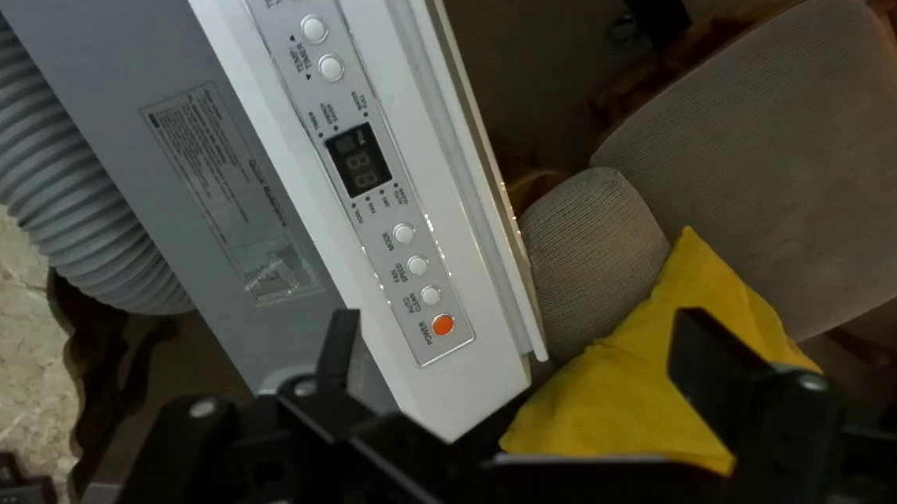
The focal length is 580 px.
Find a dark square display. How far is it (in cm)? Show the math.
Pixel: (358, 159)
Edges: (345, 131), (373, 189)
Apparent size = sqrt((373 - 345)^2 + (189 - 131)^2) = 64 px
Actual size: about 3.9 cm
Distance = focal length * actual size / apparent size = 580 * 3.9 / 64 = 35.3 cm
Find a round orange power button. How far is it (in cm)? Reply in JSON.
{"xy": [442, 324], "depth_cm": 41.1}
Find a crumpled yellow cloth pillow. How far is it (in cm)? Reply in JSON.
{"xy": [612, 400], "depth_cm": 76.5}
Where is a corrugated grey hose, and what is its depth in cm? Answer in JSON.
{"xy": [60, 164], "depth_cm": 52.2}
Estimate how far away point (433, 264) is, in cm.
39.5
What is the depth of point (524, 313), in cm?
44.1
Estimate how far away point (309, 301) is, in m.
0.413
